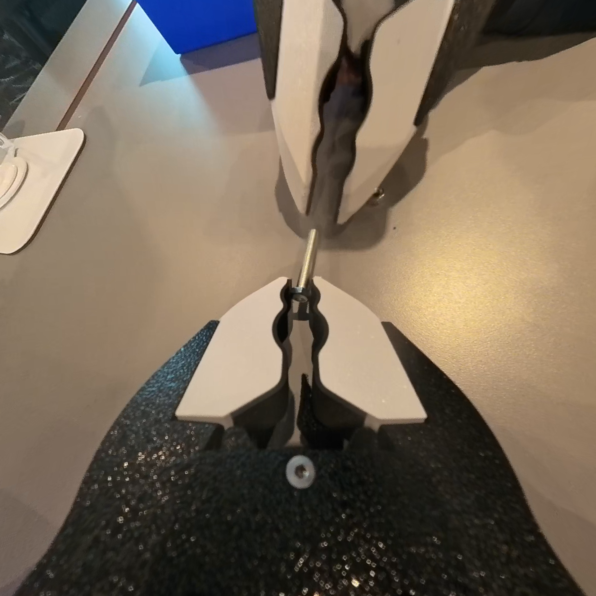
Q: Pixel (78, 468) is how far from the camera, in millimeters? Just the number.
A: 163
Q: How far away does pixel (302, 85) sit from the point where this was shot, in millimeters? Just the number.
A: 114
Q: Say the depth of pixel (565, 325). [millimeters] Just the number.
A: 109
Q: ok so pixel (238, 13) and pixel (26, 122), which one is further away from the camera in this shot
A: pixel (26, 122)
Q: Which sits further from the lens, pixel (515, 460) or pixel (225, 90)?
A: pixel (225, 90)
